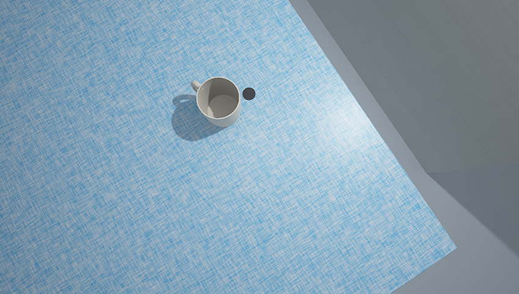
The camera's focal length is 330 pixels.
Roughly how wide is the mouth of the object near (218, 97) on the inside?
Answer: 6.8 centimeters
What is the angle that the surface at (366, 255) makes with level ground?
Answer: 0°
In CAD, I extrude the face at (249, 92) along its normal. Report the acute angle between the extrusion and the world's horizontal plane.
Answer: 90°
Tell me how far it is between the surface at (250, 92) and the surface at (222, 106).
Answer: 6.0 centimeters
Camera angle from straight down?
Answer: 8°
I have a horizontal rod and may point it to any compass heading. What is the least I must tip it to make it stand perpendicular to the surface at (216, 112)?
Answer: 90°
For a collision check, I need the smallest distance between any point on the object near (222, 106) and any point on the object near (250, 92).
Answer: 1.4 centimeters
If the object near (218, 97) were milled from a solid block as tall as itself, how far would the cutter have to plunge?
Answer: 8.5 centimeters
